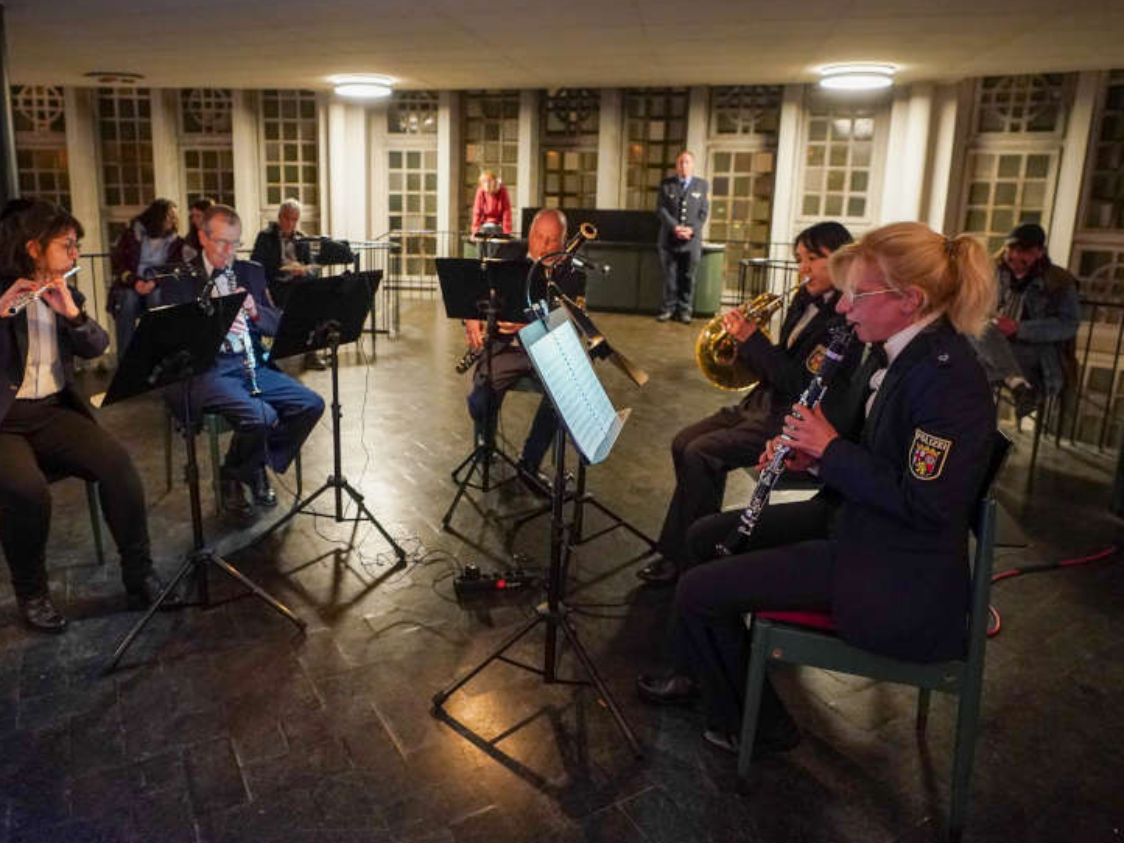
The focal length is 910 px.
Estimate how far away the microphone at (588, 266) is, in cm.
322.3
